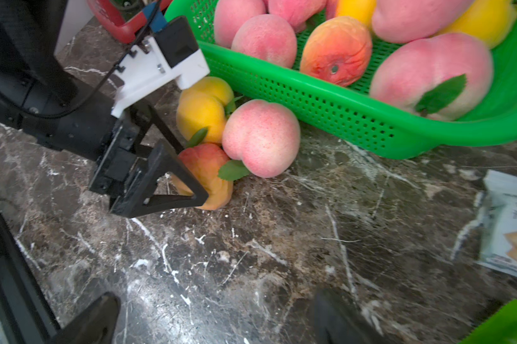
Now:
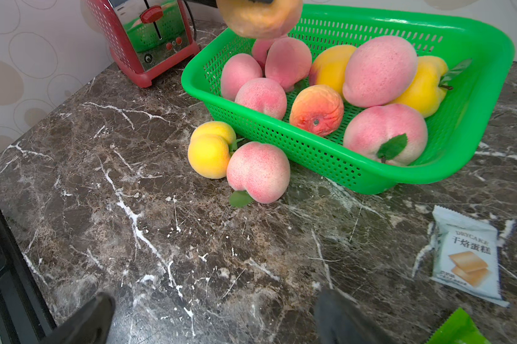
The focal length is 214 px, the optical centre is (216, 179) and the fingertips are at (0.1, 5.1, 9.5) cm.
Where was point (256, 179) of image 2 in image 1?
[252, 149]
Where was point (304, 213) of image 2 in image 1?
[317, 185]
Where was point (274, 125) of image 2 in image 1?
[281, 75]
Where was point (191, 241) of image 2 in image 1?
[186, 221]
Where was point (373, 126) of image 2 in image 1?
[414, 67]
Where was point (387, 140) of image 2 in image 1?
[433, 87]
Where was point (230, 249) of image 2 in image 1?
[230, 230]
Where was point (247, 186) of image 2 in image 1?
[242, 156]
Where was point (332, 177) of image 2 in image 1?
[353, 139]
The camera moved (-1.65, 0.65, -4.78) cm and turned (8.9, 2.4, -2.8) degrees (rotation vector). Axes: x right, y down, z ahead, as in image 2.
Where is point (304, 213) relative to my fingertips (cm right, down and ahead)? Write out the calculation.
In image 1: (317, 185)
Lens distortion: small, but non-square pixels can throw off triangulation
Depth ≈ 29.4 cm
Right of the camera ≈ 12.1 cm
Down from the camera ≈ 4.3 cm
Offset = (right, down, depth) − fingertips = (12.1, 4.3, 29.4) − (0.1, 5.1, 9.5) = (12.0, -0.8, 19.9) cm
Is that point where the fingertips would close? no
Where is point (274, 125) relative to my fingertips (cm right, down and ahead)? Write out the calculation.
In image 1: (281, 75)
Lens distortion: small
Without the rotation = (281, 75) rotated by (-8.9, -2.4, 2.8) degrees = (272, 117)
Parallax in y = 117 − 125 = -8 px, too small to triangulate
Depth ≈ 25.6 cm
Right of the camera ≈ 7.0 cm
Down from the camera ≈ -6.1 cm
Offset = (right, down, depth) − fingertips = (7.0, -6.1, 25.6) − (0.1, 5.1, 9.5) = (6.9, -11.2, 16.1) cm
Is that point where the fingertips would close? no
